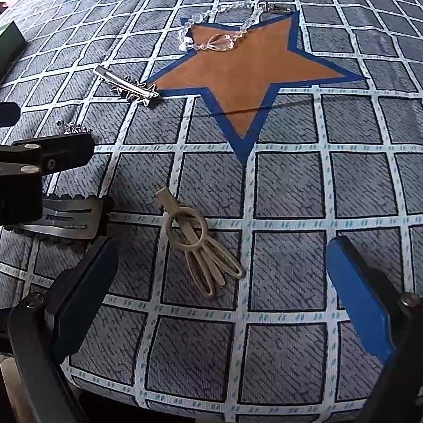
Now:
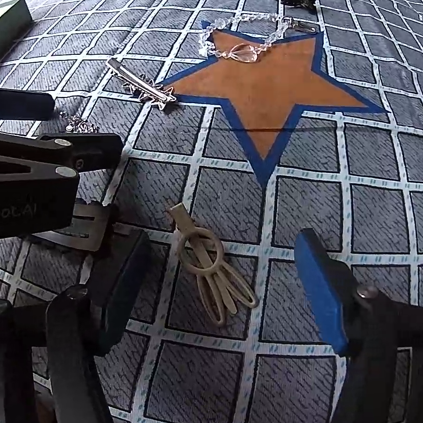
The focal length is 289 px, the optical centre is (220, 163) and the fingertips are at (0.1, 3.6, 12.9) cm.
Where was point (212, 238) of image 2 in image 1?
[197, 217]
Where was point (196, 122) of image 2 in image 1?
[179, 113]
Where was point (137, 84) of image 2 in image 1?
[122, 86]
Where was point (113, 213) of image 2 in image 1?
[107, 204]
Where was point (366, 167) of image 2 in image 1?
[345, 134]
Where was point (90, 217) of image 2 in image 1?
[87, 209]
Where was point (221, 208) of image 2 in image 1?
[204, 188]
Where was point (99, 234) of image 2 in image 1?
[95, 224]
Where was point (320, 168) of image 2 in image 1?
[299, 140]
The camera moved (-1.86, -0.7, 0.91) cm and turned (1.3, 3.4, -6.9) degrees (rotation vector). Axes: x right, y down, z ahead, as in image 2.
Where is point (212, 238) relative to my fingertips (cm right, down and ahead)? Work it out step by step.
In image 1: (197, 217)
Lens distortion: small
With the camera's turn undone = (197, 217) rotated by (-1.3, -3.4, 6.9) degrees = (173, 220)
Shift in x = 173 − 212 = -39 px
Pixels from centre = 173 − 220 = -47 px
Depth = (focal length × move right − pixels from centre × move ahead) ÷ shift = (289 × (-1.86) − (-47) × 0.91) ÷ (-39) = (-537.54 − (-42.77)) ÷ (-39) = -494.77 ÷ (-39) = 12.7 cm
Right of the camera = (x − centre x) × depth ÷ focal length = (212 − 220) × 12.7 ÷ 289 = -0.4 cm
Down from the camera = (y − centre y) × depth ÷ focal length = (238 − 163) × 12.7 ÷ 289 = 3.3 cm
From the fingertips = (right, down, depth) − fingertips = (-0.4, 3.3, 12.7) − (0.1, 3.6, 12.9) = (-0.5, -0.3, -0.2) cm
Between the fingers? yes
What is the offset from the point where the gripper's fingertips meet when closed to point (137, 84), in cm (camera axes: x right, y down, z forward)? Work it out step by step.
In image 1: (122, 86)
Lens distortion: small
With the camera's turn undone = (122, 86) rotated by (-1.3, -3.4, 6.9) degrees = (113, 79)
Shift in x = 113 − 137 = -24 px
Pixels from centre = 113 − 220 = -107 px
Depth = (focal length × move right − pixels from centre × move ahead) ÷ shift = (289 × (-1.86) − (-107) × 0.91) ÷ (-24) = (-537.54 − (-97.37)) ÷ (-24) = -440.17 ÷ (-24) = 18.3 cm
Right of the camera ≈ -5.6 cm
Down from the camera ≈ -5.3 cm
From the fingertips = (right, down, depth) − fingertips = (-5.6, -5.3, 18.3) − (0.1, 3.6, 12.9) = (-5.7, -8.9, 5.4) cm
Between the fingers? no
